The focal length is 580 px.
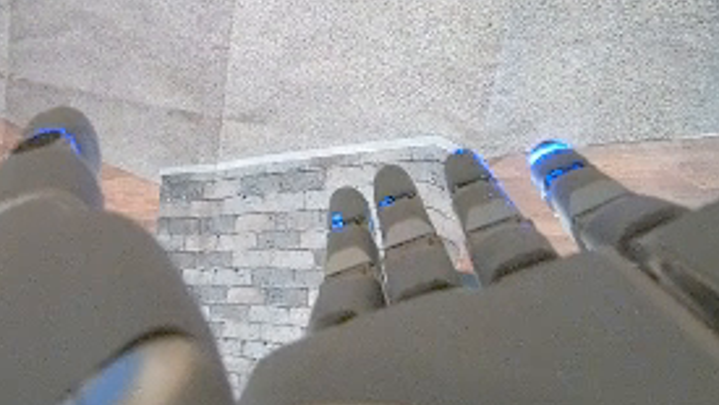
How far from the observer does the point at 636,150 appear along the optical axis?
497mm

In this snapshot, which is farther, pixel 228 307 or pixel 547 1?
pixel 228 307

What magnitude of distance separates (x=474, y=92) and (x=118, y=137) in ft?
1.038

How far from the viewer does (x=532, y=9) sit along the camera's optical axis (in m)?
0.464

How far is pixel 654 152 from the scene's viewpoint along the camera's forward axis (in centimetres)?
49.8

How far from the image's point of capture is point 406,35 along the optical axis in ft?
1.554

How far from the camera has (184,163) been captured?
0.511m

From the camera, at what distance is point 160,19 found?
0.478m

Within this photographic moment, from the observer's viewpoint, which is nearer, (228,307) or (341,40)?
(341,40)

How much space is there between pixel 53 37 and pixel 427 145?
347 mm

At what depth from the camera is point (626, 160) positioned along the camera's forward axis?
1.639 ft

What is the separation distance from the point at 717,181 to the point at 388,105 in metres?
0.260

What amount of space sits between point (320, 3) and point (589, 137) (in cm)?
23.7

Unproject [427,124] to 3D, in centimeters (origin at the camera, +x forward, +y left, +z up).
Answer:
(49.3, -5.4, 6.2)

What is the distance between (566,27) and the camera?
0.469 metres

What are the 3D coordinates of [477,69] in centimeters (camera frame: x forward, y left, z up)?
(47.9, -9.2, 10.1)

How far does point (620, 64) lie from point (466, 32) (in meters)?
0.119

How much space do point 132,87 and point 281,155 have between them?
14.8 cm

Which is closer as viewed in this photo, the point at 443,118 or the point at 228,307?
the point at 443,118

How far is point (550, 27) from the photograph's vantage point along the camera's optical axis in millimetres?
469

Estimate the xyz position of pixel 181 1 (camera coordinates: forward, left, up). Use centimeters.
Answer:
(47.3, 15.4, 16.1)
